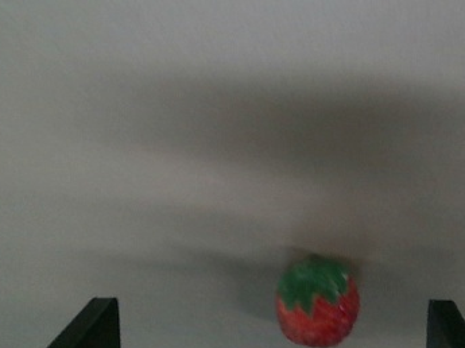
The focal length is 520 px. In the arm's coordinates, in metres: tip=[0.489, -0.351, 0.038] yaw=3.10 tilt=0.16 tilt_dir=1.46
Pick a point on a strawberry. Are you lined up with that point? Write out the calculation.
Strawberry: at (317, 290)
Spot straight below the gripper: (282, 242)
Error right in the picture ≈ 0.013 m
Error up in the picture ≈ -0.008 m
Picture right, in the arm's axes = (cos(yaw), sin(yaw)) = (cos(3.10), sin(3.10)) = (-0.999, 0.042)
Picture up, in the arm's axes = (-sin(yaw), cos(yaw)) = (-0.042, -0.999)
Move = error right · picture right + error up · picture up = 0.013 · (-0.999, 0.042) + (-0.008) · (-0.042, -0.999) = (-0.013, 0.009) m
Goal = tip + move = (0.489, -0.351) + (-0.013, 0.009) = (0.476, -0.342) m
Distance to move = √((-0.013)² + 0.009²) = 0.016 m
Lined up (within 0.02 m)? 0.016 < 0.02, so yes
